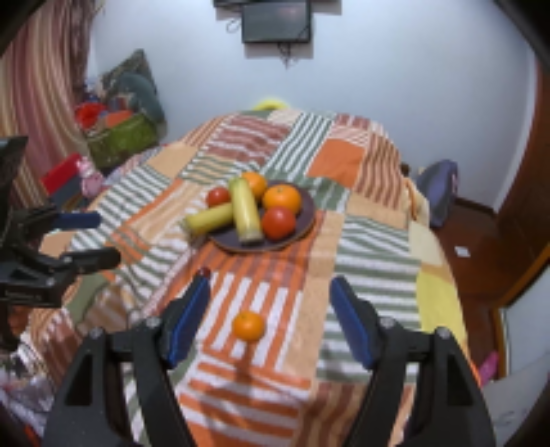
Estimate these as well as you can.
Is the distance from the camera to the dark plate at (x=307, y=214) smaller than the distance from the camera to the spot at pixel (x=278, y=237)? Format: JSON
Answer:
{"answer": false}
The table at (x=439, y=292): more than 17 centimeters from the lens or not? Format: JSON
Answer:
{"answer": true}
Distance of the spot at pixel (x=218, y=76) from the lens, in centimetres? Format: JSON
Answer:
{"answer_cm": 111.9}
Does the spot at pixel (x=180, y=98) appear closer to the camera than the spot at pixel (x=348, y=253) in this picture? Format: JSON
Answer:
{"answer": false}
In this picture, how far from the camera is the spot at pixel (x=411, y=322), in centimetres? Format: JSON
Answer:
{"answer_cm": 19.7}
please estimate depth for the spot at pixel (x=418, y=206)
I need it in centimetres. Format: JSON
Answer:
{"answer_cm": 42.1}
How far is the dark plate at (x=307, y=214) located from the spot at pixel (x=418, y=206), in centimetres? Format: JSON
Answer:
{"answer_cm": 31.2}
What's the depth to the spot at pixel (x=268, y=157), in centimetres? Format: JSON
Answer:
{"answer_cm": 51.4}
